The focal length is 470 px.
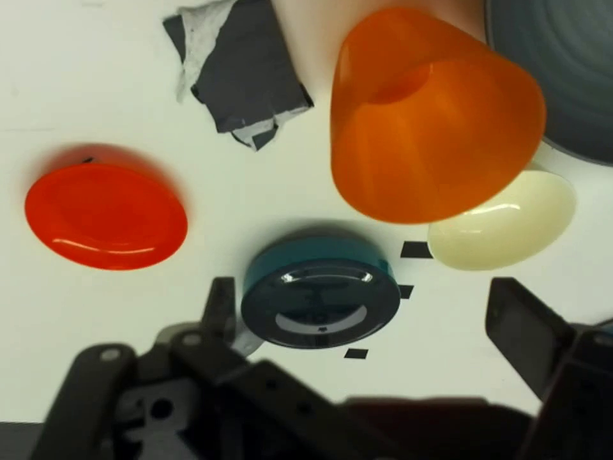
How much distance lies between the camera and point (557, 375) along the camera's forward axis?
0.321 feet

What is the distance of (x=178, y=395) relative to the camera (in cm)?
11.1

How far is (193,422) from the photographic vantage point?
0.374 feet

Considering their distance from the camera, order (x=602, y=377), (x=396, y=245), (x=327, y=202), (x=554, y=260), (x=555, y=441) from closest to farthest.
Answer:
(x=555, y=441)
(x=602, y=377)
(x=327, y=202)
(x=396, y=245)
(x=554, y=260)

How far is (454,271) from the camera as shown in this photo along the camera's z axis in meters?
0.370

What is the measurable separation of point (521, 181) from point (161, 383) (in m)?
0.267

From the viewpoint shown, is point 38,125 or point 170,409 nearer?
point 170,409

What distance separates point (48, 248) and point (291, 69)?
0.676ft

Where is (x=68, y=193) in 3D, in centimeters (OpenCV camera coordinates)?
(-13.8, -2.1, 26.2)

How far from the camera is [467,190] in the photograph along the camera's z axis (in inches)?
8.56

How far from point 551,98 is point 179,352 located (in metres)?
0.232

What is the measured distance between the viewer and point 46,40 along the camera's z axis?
206mm

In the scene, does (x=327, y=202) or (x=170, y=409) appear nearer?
(x=170, y=409)

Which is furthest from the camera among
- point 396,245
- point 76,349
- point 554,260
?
point 76,349

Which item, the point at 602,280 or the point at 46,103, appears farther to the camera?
the point at 602,280

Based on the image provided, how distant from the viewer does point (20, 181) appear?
262mm

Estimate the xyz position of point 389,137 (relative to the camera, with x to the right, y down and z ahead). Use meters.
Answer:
(0.041, -0.047, 0.241)

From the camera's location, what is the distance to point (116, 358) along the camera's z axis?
0.103 meters

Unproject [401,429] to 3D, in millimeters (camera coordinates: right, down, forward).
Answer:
(17, 36, 86)

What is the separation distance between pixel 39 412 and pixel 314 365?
12.18 inches

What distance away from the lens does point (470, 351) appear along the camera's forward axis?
1.505ft

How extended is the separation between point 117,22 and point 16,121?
8.1 centimetres

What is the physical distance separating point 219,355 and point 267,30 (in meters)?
0.161
